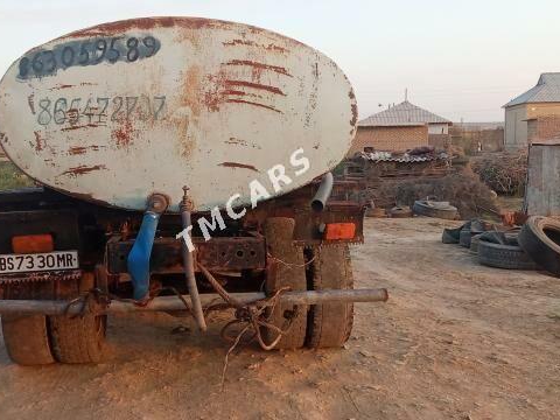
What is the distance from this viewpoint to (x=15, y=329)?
179 inches

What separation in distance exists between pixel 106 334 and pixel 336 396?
2.24m

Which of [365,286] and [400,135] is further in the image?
[400,135]

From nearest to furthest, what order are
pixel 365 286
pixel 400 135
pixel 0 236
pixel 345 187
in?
pixel 0 236
pixel 345 187
pixel 365 286
pixel 400 135

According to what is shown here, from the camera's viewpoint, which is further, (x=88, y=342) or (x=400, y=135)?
(x=400, y=135)

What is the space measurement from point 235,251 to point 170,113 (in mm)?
887

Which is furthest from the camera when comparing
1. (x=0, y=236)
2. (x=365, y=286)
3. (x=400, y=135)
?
(x=400, y=135)

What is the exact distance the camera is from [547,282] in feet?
27.6

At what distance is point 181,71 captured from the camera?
4090mm

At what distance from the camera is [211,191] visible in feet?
13.6

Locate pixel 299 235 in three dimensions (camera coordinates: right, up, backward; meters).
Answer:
(0.12, -0.16, -4.43)

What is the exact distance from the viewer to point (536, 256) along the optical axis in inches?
358

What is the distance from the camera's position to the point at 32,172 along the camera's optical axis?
4017mm

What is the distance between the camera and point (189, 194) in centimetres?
412

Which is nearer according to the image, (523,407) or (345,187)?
(523,407)

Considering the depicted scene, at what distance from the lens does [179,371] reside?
15.5ft

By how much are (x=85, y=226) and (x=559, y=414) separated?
3.06 metres

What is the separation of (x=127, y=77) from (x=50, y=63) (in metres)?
0.45

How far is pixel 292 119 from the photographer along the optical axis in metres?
4.24

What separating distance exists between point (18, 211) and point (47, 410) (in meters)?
1.24

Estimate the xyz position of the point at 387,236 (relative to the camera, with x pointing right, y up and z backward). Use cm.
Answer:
(199, -48, -1299)

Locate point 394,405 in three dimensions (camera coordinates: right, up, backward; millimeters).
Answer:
(675, -1149, -4141)

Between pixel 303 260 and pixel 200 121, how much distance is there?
46.3 inches
